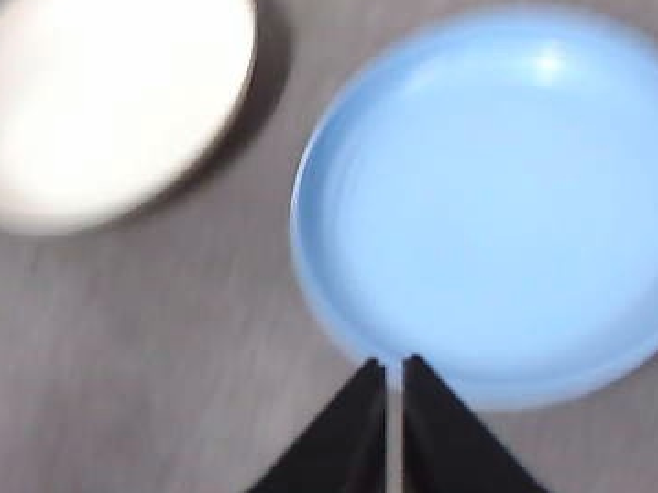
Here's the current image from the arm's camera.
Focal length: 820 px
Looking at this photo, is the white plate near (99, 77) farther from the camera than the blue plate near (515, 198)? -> Yes.
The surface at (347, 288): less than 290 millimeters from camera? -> No.
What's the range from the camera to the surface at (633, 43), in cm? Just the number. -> 38.0
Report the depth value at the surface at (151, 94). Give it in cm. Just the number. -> 48.6
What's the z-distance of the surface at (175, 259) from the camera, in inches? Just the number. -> 17.5
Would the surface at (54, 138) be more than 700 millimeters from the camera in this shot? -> No.
